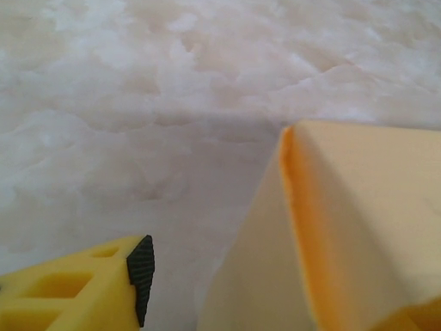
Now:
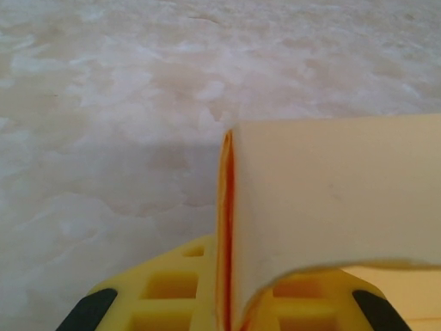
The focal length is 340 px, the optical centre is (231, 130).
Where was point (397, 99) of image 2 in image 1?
[359, 41]
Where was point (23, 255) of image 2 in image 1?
[8, 160]
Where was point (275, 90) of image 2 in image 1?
[245, 26]
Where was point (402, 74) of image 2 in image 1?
[368, 18]
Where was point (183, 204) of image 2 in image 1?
[153, 123]
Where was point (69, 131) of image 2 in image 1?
[45, 53]
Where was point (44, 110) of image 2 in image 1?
[19, 32]
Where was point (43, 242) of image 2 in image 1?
[25, 150]
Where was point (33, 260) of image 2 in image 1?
[17, 164]
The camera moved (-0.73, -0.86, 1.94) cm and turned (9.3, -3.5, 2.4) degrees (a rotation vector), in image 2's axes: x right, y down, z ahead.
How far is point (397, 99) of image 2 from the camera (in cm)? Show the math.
In image 1: (359, 41)
Lens distortion: small
With the camera's turn undone = (359, 41) rotated by (-9.3, 3.5, -2.4) degrees = (376, 91)
Shift in x = 376 - 397 = -21 px
Pixels from centre = 376 - 231 = 145 px
Depth = (focal length * move right - pixels from centre * move ahead) / shift = (340 * (-0.73) - 145 * 1.94) / (-21) = (-248.2 - 281.3) / (-21) = -529.5 / (-21) = 25.2 cm
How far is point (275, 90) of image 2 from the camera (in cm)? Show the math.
In image 1: (245, 26)
Lens distortion: small
With the camera's turn undone = (245, 26) rotated by (-9.3, 3.5, -2.4) degrees = (262, 83)
Shift in x = 262 - 275 = -13 px
Pixels from centre = 262 - 231 = 31 px
Depth = (focal length * move right - pixels from centre * move ahead) / shift = (340 * (-0.73) - 31 * 1.94) / (-13) = (-248.2 - 60.14) / (-13) = -308.34 / (-13) = 23.7 cm
